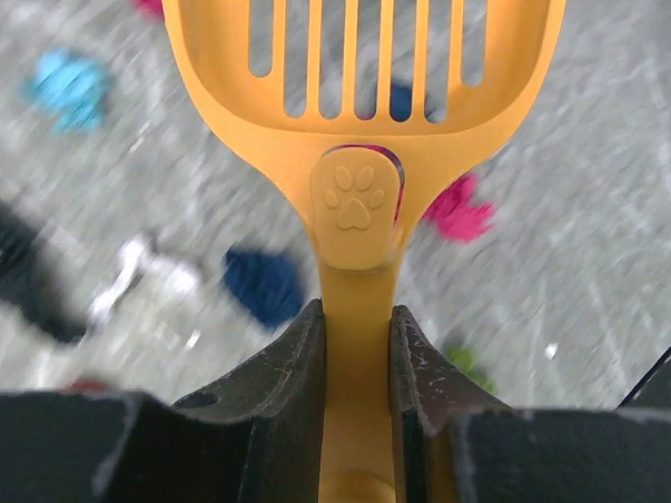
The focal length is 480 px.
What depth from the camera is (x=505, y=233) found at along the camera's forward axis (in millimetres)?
325

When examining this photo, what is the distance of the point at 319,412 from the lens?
0.421ft

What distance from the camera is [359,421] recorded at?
0.450 feet

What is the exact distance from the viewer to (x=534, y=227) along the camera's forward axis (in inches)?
12.88

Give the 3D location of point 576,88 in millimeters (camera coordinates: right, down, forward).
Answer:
(172, -117, 327)

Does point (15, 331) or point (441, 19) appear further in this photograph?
point (441, 19)

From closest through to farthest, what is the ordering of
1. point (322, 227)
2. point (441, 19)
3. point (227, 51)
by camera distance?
1. point (322, 227)
2. point (227, 51)
3. point (441, 19)

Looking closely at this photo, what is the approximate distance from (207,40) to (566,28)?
11.42 inches

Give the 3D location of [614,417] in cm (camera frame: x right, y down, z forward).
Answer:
(2.1, 1.2, 3.3)

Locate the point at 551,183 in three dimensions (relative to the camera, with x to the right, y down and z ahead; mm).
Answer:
(153, -49, 328)

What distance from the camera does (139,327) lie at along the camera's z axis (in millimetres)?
300

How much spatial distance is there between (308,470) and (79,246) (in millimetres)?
237

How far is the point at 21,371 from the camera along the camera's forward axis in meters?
0.294

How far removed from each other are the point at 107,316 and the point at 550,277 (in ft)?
0.953

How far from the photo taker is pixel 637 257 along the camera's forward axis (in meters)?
0.337

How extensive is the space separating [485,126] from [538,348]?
0.841 feet

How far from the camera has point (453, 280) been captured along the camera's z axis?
322mm

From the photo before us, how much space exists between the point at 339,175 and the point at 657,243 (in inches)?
12.98

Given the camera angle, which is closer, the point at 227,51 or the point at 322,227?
the point at 322,227

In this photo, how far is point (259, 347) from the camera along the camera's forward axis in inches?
12.16

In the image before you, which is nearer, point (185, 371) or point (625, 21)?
point (185, 371)

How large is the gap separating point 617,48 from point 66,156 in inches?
14.69

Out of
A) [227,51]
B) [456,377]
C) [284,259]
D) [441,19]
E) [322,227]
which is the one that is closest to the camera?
[456,377]
